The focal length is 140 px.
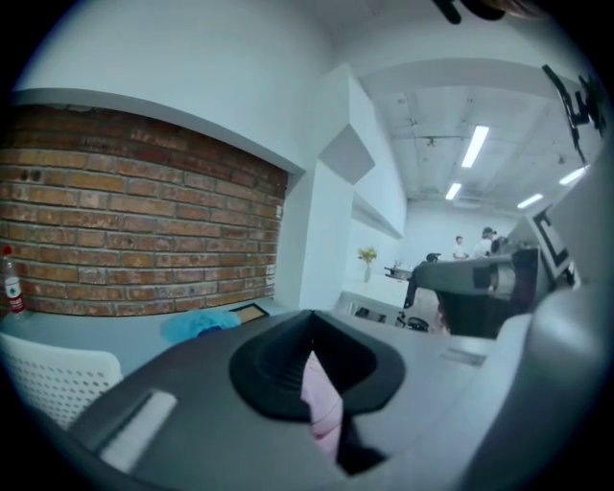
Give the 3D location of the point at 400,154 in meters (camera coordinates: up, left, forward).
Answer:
(1.815, -1.973, 2.535)

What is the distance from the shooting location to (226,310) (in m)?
0.537

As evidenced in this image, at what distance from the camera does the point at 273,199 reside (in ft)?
2.328

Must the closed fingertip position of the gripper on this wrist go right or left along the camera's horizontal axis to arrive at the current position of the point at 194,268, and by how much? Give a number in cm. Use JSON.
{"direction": "left", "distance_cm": 44.0}

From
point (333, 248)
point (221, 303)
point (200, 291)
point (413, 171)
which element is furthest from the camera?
point (413, 171)

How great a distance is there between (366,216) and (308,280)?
138.8cm

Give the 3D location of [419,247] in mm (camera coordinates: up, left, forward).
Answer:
(-297, -3846, 4282)

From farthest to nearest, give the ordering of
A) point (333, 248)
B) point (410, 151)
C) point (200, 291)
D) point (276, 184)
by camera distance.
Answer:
1. point (410, 151)
2. point (333, 248)
3. point (276, 184)
4. point (200, 291)

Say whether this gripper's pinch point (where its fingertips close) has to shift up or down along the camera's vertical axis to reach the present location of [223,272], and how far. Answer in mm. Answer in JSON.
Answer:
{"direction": "down", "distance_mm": 88}

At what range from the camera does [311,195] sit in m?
0.640

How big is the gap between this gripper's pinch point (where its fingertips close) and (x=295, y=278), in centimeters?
58.2

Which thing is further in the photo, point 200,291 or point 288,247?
point 288,247

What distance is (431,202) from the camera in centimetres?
411.2

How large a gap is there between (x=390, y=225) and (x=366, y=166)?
2.050 meters

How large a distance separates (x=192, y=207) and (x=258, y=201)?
0.942ft

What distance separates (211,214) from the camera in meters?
0.493

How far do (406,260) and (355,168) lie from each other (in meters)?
5.062

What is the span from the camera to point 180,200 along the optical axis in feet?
1.313

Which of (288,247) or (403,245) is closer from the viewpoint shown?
(288,247)

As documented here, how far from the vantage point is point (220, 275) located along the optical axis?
542 millimetres

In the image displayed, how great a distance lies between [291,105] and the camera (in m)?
0.528

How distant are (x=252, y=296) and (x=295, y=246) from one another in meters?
0.335

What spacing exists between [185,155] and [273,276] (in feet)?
2.232

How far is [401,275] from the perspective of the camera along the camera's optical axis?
209.2 centimetres

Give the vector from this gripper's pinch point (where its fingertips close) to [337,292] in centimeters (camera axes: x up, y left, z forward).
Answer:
(-30.7, -18.5, 81.6)

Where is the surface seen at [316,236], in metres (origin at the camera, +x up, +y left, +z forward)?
(0.015, -0.037, 0.687)
